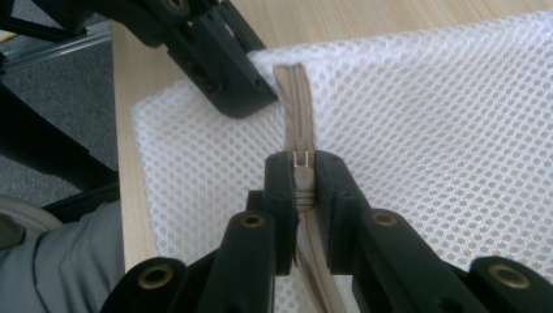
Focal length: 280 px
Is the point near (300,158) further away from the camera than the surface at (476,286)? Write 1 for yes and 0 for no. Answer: 1
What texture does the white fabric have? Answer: It has a mesh texture with many small holes.
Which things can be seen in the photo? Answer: There are black gripper jaws, a beige strip, white mesh fabric, a light wood-toned table, another black mechanical part, grey clothing and a grey floor.
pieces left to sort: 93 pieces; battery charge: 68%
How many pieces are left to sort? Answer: There are 93 pieces left to sort.
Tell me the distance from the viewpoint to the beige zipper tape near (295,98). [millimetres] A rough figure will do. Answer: 105 mm.
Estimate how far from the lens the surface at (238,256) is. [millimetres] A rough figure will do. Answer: 56 mm.
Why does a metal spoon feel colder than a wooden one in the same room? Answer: Metal conducts heat away from your hand faster than wood does.
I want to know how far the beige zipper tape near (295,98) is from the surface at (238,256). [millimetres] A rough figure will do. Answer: 66 mm.
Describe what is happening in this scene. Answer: Two black gripper jaws are closed around a beige strip over a piece of white fabric on a table. Another black mechanical part reaches in from the upper left. Part of a person's grey clothing shows at the lower left.
